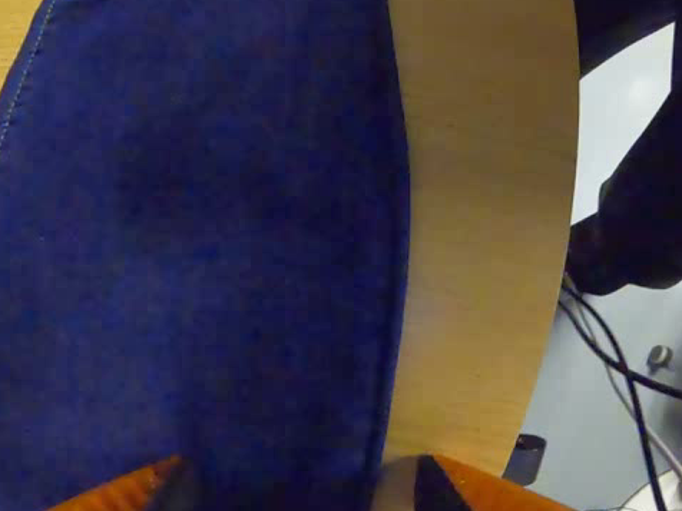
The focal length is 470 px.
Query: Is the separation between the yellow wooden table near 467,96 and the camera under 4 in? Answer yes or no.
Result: No
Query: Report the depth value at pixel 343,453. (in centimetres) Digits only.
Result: 13.5
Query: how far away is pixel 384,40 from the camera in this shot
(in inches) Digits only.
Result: 6.1
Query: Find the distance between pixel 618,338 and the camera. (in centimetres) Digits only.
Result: 71.7
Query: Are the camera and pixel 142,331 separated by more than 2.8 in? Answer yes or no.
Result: Yes
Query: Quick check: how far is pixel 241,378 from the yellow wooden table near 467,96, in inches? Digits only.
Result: 5.3
